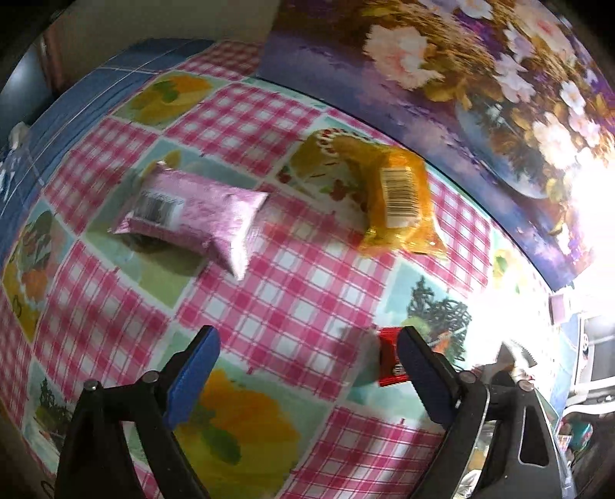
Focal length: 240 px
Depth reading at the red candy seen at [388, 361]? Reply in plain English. I'd say 143 mm.
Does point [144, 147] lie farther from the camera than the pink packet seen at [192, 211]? yep
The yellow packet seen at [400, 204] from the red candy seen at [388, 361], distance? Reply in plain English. 106 mm or so.
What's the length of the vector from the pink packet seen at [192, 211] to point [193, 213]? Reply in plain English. 1 mm
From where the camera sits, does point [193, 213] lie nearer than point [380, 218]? yep
